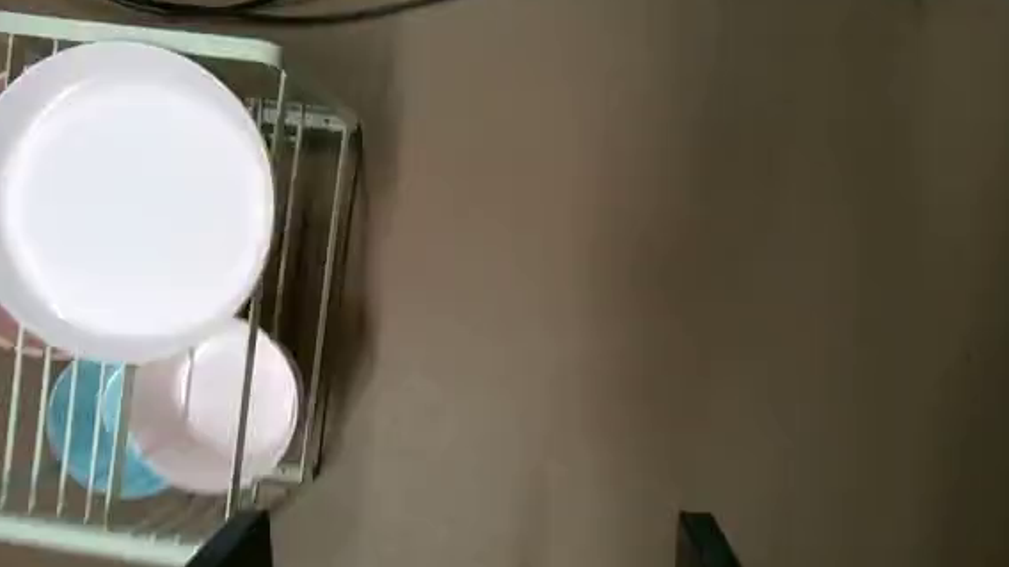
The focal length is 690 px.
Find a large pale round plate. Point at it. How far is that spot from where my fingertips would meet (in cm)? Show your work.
Where the fingertips would meet: pixel (478, 523), depth ≈ 15.6 cm
Large pale round plate: pixel (118, 187), depth ≈ 40.7 cm
Forward = object depth − fingertip depth = 40.7 − 15.6 = 25.1 cm
Right of the fingertips ≈ -22.8 cm
Down from the fingertips ≈ -11.7 cm
Total distance = √(forward² + right² + down²) = √(25.1² + (-22.8)² + (-11.7)²) = 35.9 cm
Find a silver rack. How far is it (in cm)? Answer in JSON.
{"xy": [82, 525], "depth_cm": 42.7}
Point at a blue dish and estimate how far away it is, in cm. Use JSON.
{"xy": [139, 484], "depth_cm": 51.8}
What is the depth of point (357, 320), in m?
0.579
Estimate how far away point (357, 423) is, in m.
0.580
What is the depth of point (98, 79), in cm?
39.7
